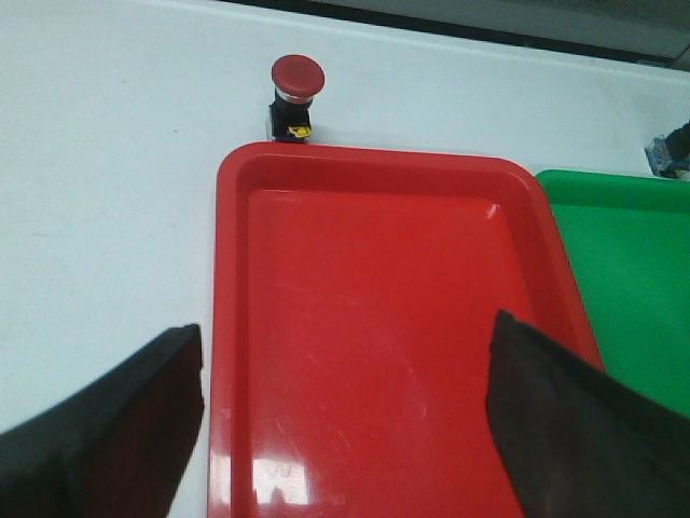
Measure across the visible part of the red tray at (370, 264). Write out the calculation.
Physical size ≈ 26.1 cm
Edge pixels: (215, 329), (592, 339)
Size in pixels = √((592 − 215)² + (339 − 329)²) = 377 px
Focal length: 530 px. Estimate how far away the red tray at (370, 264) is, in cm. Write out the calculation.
Distance = focal length × physical size / size in pixels = 530 × 26.1 / 377 = 36.7 cm
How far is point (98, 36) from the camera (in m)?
0.449
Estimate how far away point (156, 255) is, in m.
0.365
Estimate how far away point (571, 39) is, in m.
0.592
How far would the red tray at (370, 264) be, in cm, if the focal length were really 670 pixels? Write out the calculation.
Distance = focal length × physical size / size in pixels = 670 × 26.1 / 377 = 46.4 cm
